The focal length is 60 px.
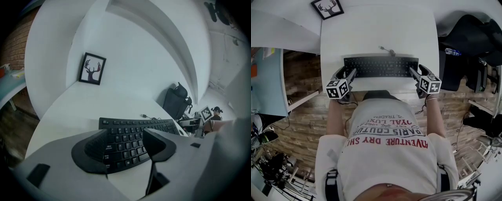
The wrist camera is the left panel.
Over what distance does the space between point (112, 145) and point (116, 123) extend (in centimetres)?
5.6

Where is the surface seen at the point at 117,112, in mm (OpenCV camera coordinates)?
(-34, 56, 253)

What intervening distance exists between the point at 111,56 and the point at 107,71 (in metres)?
0.118

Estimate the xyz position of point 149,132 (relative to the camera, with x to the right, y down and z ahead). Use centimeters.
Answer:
(3.4, 4.6, 7.3)

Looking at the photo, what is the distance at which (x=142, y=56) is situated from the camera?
0.420 meters

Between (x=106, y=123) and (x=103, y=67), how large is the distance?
15.56 inches

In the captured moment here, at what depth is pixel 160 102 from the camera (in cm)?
85.0

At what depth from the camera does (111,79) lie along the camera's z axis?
0.464 m

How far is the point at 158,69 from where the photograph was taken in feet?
1.747

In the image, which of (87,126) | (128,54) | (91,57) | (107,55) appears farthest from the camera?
(128,54)

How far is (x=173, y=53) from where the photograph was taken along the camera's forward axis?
0.462m

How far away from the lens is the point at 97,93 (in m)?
0.315

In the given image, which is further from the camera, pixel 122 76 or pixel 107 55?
pixel 122 76

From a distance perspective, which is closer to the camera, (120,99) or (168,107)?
(120,99)

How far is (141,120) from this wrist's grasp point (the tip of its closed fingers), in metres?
0.106

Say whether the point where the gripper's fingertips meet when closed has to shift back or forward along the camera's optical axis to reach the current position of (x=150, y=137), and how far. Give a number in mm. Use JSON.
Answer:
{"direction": "back", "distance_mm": 41}

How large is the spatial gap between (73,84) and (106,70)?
0.249 m

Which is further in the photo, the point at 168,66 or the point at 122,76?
the point at 168,66

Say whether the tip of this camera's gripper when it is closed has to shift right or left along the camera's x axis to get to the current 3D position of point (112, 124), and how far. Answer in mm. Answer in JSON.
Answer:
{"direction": "left", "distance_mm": 42}

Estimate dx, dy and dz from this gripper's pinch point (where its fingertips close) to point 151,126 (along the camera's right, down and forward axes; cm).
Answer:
(8.1, 3.9, 7.2)

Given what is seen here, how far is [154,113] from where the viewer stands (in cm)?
40.1

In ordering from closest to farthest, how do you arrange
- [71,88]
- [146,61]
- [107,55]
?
[71,88] < [107,55] < [146,61]

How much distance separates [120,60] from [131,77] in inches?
6.95

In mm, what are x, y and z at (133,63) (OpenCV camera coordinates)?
(67, -299, 442)

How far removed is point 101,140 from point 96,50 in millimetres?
494

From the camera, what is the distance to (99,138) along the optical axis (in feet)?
0.212

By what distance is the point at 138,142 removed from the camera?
0.450ft
